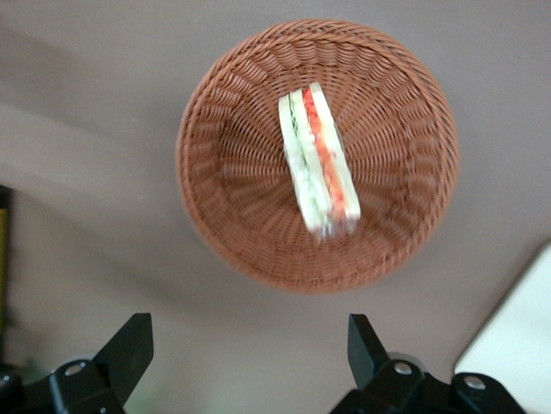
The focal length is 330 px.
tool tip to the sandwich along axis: 16 cm
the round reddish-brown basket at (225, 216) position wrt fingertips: 5 cm left, then 0 cm up, then 25 cm forward
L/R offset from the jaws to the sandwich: 5 cm right
